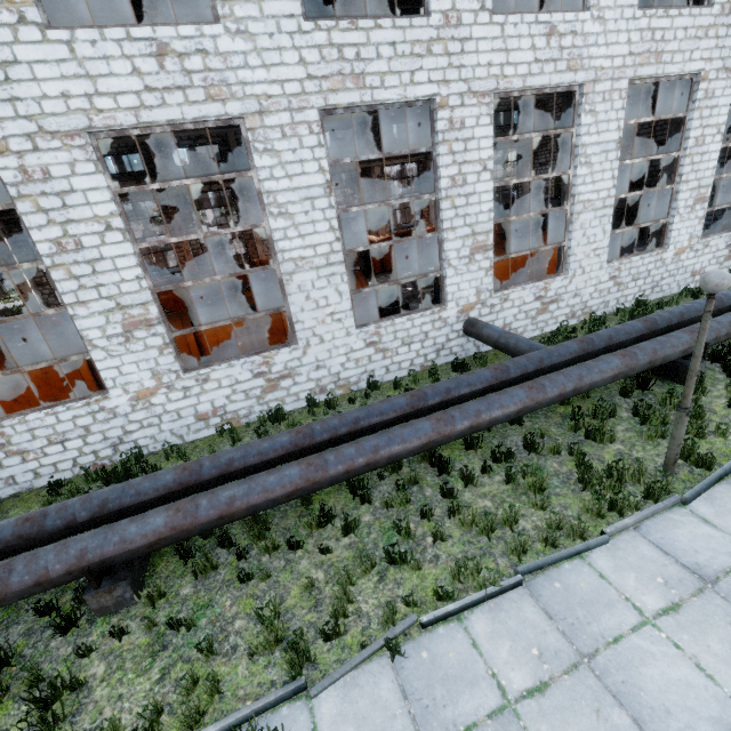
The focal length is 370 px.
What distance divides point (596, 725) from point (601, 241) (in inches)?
490

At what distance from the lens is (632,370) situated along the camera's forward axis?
762 centimetres

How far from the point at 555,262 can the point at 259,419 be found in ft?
43.6

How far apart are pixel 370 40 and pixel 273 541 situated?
1015cm

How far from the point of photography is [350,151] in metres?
25.2

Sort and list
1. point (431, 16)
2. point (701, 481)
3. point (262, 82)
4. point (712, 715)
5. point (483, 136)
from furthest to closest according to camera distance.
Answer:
point (483, 136), point (431, 16), point (262, 82), point (701, 481), point (712, 715)

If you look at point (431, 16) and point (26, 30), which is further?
point (431, 16)

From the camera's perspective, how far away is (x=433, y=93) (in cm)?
862

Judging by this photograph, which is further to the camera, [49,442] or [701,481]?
[49,442]

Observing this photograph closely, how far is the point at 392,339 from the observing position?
10.5 meters

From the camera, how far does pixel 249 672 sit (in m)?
4.51

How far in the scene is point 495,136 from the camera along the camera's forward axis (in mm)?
27281

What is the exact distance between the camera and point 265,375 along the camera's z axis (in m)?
9.63

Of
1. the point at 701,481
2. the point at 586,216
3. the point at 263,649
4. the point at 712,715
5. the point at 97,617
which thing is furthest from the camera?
the point at 586,216

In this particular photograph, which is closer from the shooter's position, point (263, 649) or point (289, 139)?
point (263, 649)

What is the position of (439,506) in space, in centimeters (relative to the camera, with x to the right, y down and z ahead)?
(129, 247, 639)

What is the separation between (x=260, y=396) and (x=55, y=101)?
7.02 meters

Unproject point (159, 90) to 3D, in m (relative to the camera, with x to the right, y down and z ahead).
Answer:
(-3.93, -5.23, 6.96)

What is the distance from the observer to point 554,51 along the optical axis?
924 centimetres

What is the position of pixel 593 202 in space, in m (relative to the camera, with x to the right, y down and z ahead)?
(7.01, -5.01, 11.25)

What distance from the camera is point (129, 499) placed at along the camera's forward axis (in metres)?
6.04

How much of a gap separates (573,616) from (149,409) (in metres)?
9.25

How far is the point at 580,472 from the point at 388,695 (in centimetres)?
446
